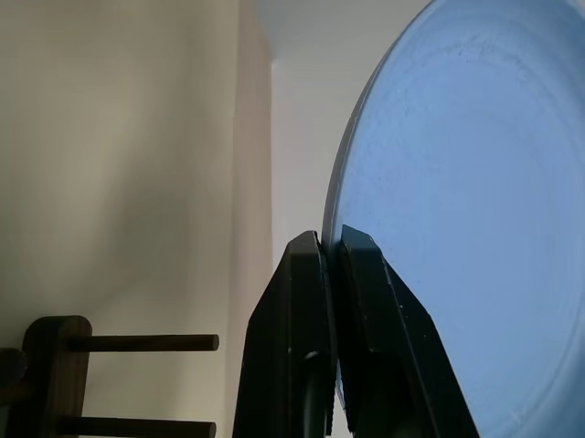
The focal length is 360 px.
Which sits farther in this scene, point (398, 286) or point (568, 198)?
point (568, 198)

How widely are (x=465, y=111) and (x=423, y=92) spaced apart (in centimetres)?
2.5

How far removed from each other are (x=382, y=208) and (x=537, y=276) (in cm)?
9.7

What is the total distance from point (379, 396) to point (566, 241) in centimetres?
16.1

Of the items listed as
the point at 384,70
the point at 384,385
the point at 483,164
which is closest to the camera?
the point at 384,385

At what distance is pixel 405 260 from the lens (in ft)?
0.399

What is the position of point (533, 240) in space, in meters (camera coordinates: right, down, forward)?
(0.110, 0.010, 0.159)

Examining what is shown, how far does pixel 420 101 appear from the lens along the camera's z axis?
4.77 inches

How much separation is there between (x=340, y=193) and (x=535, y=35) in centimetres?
12.7

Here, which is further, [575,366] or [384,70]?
[575,366]

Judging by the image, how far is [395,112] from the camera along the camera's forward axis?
0.379ft

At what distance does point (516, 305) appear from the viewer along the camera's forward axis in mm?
153

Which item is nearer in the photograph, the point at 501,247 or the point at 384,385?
the point at 384,385

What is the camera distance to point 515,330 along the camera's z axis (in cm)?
15.2

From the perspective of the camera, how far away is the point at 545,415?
15.3 cm

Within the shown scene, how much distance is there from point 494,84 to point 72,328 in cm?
23.0

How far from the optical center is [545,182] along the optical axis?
163 mm

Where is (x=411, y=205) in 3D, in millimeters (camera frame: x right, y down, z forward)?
(42, -4, 123)

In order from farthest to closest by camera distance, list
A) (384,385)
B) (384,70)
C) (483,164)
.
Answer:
1. (483,164)
2. (384,70)
3. (384,385)

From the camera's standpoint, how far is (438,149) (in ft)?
0.422

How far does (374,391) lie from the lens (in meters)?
0.062

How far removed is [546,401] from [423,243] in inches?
3.97

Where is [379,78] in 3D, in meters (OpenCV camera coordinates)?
(0.026, -0.039, 0.101)
